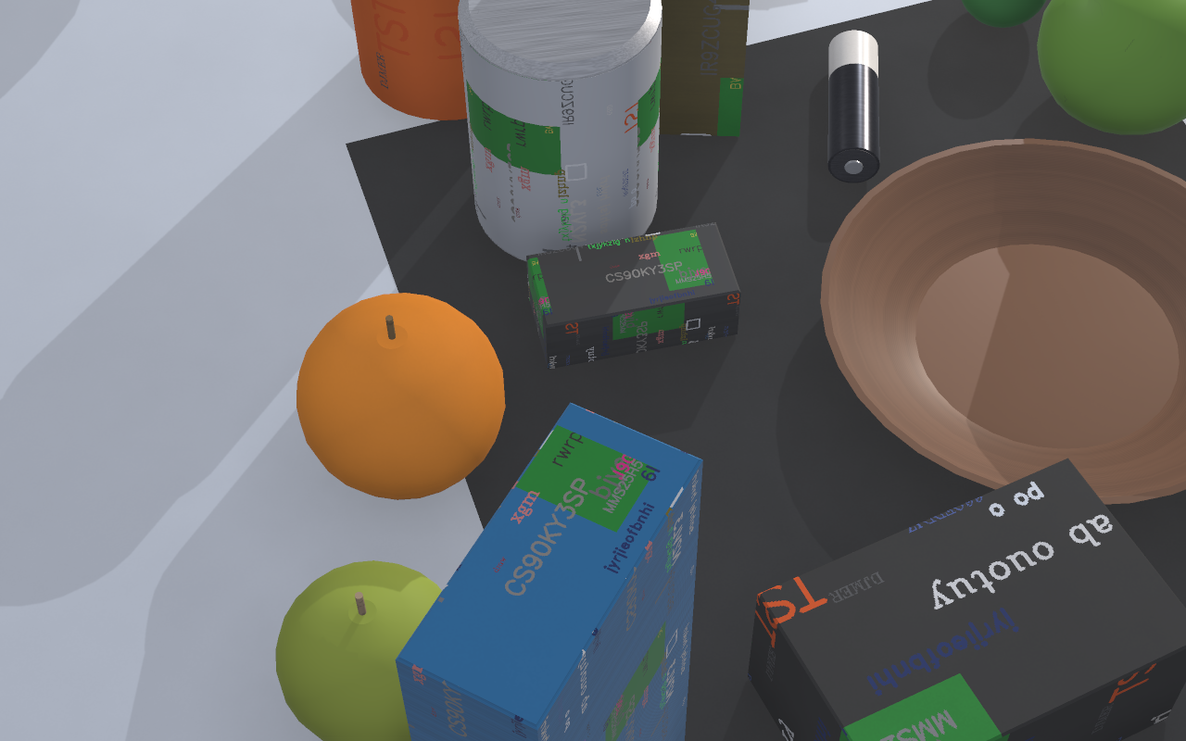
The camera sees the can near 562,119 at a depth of 66 cm.
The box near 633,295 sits 69 cm from the camera.
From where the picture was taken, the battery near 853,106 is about 75 cm away.
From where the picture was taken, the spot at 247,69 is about 80 cm away.
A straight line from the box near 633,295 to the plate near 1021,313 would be 15 cm long.
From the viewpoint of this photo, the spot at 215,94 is 79 cm away.
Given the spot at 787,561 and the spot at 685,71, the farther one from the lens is the spot at 685,71.
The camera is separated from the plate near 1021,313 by 71 cm.
